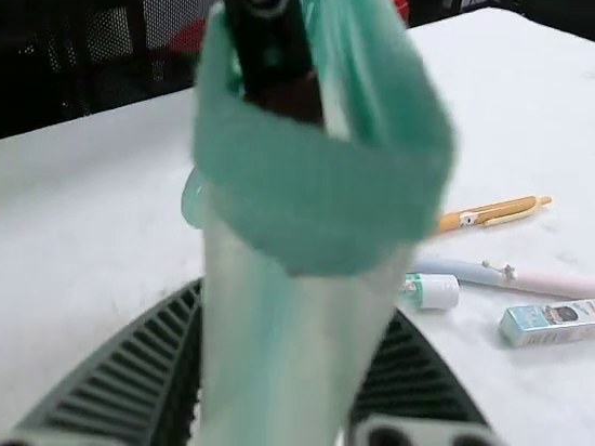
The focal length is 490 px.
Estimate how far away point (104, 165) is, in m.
0.405
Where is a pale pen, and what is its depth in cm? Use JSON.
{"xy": [520, 278], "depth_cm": 29.6}
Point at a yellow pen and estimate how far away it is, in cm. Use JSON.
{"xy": [493, 211], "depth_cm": 33.5}
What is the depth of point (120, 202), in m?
0.367
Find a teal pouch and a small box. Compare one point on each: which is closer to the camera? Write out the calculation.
Teal pouch: at (327, 197), depth ~ 7.0 cm
Small box: at (551, 322), depth ~ 26.4 cm
Comparison: 7.0 < 26.4
Closer: teal pouch
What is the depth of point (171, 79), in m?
0.606
